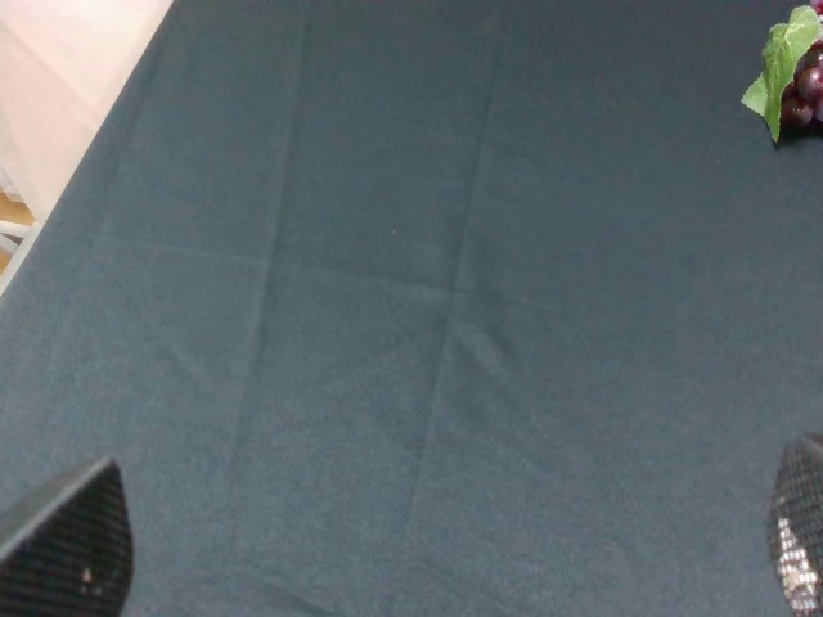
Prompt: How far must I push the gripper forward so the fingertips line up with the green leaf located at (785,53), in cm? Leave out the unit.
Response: 38.1

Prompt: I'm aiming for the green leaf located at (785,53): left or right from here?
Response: right

